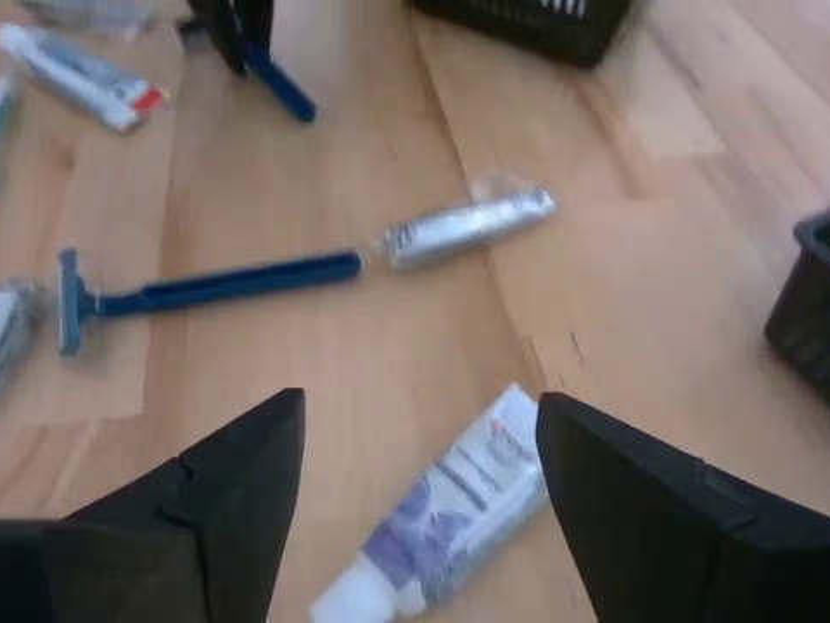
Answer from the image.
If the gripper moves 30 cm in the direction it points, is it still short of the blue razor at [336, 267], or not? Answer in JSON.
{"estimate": false}

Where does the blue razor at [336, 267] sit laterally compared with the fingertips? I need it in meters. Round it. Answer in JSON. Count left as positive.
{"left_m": 0.03}

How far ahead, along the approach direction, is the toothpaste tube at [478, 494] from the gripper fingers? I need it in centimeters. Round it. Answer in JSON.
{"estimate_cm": 4}

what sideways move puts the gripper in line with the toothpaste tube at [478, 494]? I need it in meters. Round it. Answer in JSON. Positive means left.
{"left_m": -0.02}

